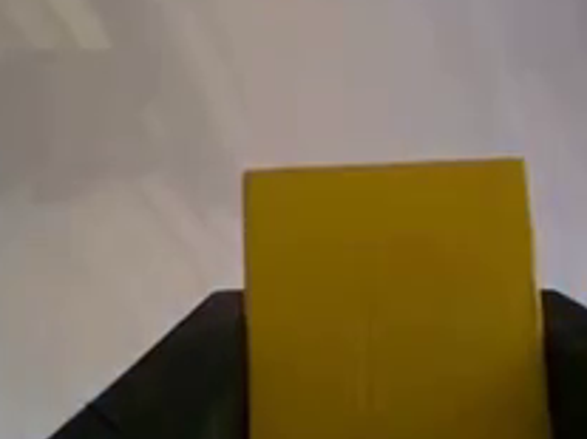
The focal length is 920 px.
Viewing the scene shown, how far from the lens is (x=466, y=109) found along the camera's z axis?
0.206 metres

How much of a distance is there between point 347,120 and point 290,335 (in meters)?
0.107

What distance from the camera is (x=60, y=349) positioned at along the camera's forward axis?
6.86 inches

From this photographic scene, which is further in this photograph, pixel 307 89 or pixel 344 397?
pixel 307 89

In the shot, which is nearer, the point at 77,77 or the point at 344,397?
the point at 344,397

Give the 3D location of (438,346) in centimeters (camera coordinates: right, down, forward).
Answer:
(1.4, 1.2, 9.0)

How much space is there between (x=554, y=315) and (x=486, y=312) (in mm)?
11

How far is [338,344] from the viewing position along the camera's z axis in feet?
0.295

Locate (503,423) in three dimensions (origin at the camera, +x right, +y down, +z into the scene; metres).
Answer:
(0.020, 0.019, 0.088)

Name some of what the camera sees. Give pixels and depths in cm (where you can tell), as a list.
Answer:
- yellow block (387, 349): 9.0 cm
- empty clear bin (103, 26)

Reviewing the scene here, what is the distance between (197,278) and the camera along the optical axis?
18.4 cm

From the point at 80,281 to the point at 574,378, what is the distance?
0.109 metres

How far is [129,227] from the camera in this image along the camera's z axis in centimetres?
17.5

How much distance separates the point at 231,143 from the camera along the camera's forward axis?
18.1 cm

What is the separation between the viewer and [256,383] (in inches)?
3.52

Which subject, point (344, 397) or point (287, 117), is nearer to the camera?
point (344, 397)

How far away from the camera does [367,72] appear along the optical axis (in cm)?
19.2

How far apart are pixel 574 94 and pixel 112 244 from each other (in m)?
0.116
